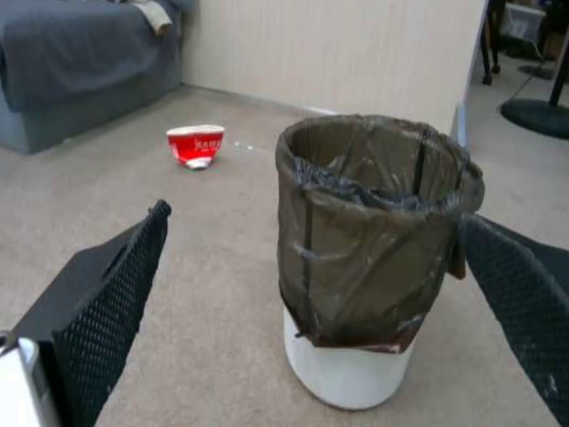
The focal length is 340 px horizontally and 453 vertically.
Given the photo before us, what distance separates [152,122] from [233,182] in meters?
0.453

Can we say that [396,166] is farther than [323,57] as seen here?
No

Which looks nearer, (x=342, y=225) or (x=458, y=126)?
(x=342, y=225)

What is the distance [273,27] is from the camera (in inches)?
53.51

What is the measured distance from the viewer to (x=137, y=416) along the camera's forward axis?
15.72 inches

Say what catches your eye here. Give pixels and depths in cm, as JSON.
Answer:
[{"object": "can", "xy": [370, 255], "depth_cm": 34.6}]

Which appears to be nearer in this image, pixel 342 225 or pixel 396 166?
pixel 342 225

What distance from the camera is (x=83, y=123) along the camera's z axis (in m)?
1.063

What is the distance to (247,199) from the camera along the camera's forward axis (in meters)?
0.836

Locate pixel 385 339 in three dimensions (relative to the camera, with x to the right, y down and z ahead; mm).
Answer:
(112, 105, 373)

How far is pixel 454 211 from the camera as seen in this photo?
0.330 meters

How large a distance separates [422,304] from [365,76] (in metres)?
1.070

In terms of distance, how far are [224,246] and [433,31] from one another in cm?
98.7

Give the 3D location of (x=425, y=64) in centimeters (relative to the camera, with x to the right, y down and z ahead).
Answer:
(51.4, -40.7, 124.3)

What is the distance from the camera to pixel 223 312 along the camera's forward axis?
0.543 m

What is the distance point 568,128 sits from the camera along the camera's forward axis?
1.403m

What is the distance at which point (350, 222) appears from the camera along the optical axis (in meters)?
0.338

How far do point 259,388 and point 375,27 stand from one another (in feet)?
3.679
